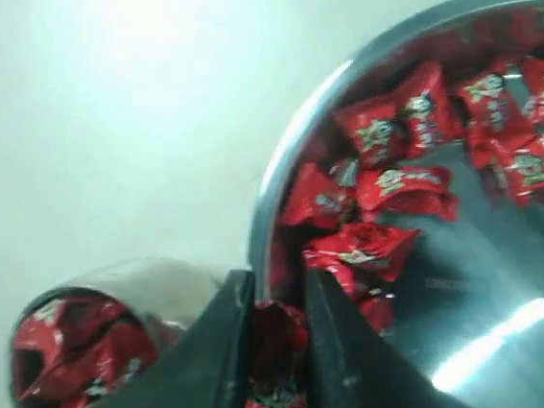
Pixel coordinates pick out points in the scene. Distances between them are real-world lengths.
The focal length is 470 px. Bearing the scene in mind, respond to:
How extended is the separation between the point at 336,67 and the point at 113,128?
0.126 m

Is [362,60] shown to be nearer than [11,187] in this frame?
Yes

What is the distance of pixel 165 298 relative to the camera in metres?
0.185

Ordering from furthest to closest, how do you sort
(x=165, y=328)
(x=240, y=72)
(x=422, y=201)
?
(x=240, y=72)
(x=422, y=201)
(x=165, y=328)

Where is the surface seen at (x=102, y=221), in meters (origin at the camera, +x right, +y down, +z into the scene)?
(-0.093, 0.009, 0.264)

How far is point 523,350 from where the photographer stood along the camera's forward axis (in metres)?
0.203

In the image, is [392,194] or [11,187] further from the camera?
[11,187]

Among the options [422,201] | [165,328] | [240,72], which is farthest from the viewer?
[240,72]

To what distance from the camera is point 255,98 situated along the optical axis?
0.239 meters

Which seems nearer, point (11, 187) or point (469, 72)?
point (469, 72)

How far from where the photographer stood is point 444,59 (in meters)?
0.196

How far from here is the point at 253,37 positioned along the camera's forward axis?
238 mm

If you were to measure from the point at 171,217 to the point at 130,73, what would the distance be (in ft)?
0.270

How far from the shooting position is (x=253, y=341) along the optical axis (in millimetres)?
104

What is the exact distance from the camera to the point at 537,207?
20.2 centimetres

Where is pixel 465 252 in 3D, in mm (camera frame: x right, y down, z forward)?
(86, 22, 210)

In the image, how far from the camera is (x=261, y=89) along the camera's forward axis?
0.237 m

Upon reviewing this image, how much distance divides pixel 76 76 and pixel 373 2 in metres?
0.167

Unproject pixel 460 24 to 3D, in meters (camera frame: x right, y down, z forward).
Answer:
(0.074, -0.070, 0.181)

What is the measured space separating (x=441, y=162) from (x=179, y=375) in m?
0.171

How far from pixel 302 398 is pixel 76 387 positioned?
0.103 m

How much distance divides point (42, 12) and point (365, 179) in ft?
0.694

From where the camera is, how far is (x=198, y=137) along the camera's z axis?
0.248 metres
